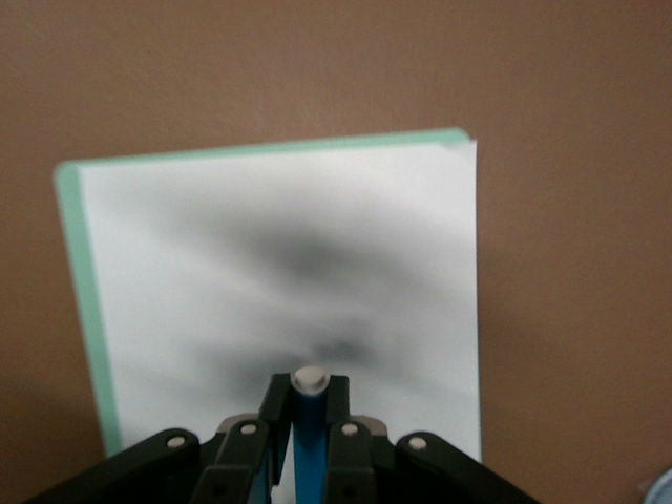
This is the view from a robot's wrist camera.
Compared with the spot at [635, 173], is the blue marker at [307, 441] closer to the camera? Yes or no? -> yes
